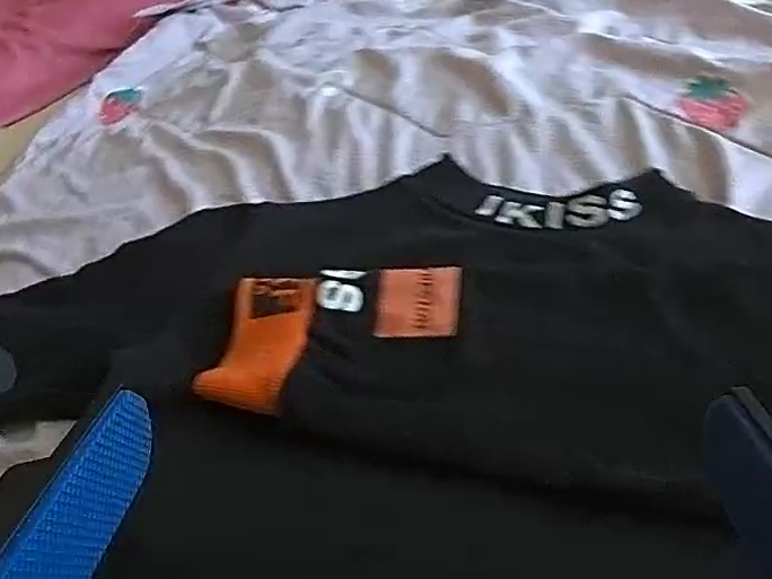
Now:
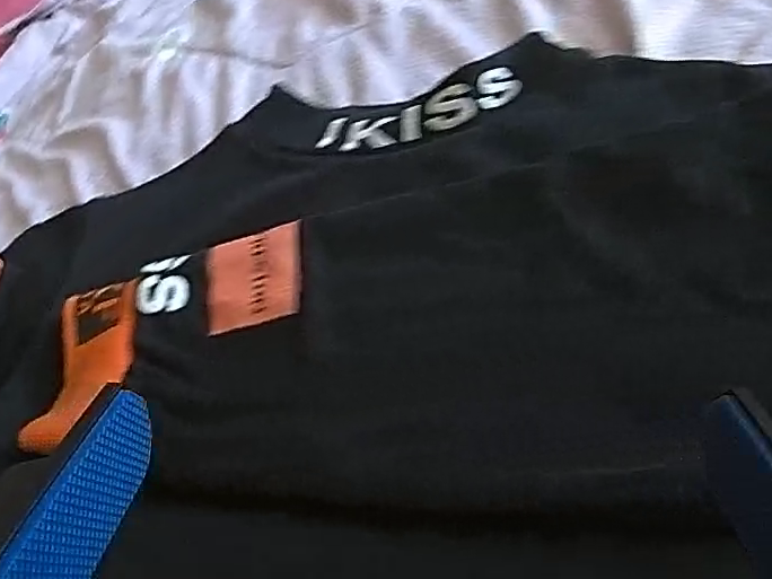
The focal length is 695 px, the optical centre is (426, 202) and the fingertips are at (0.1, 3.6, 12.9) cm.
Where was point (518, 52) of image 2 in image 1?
[643, 182]
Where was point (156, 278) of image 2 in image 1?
[335, 282]
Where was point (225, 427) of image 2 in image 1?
[379, 404]
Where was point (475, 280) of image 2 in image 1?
[591, 339]
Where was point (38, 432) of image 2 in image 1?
[212, 381]
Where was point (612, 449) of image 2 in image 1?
[669, 463]
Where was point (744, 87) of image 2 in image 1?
out of view
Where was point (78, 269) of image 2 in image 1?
[242, 254]
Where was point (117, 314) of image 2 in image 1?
[295, 302]
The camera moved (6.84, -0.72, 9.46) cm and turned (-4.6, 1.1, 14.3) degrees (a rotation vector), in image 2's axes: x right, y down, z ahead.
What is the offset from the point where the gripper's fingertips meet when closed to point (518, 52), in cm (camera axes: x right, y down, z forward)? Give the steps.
Same point in image 1: (643, 182)
Lens distortion: small
Without the rotation = (643, 182) rotated by (4.6, -1.1, -14.3) degrees = (612, 75)
Disparity in x = 612 − 518 = 94 px
Pixels from centre = 612 − 426 = 186 px
Depth = (focal length × move right − pixels from centre × move ahead) / disparity = (695 × 6.84 − 186 × 9.46) / 94 = (4753.8 − 1759.56) / 94 = 2994.24 / 94 = 31.9 cm
Right of the camera ≈ 4.3 cm
Down from the camera ≈ -7.0 cm
From the fingertips = (right, down, depth) − fingertips = (4.3, -7.0, 31.9) − (0.1, 3.6, 12.9) = (4.2, -10.6, 19.0) cm
Would the fingertips close on that exact spot? no
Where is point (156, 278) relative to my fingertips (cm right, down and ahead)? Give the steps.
Same point in image 1: (335, 282)
Lens distortion: too large to triangulate
Estimated depth ≈ 28.6 cm
Right of the camera ≈ -11.8 cm
Down from the camera ≈ 3.3 cm
From the fingertips = (right, down, depth) − fingertips = (-11.8, 3.3, 28.6) − (0.1, 3.6, 12.9) = (-11.9, -0.3, 15.7) cm
Would the fingertips close on that exact spot? no
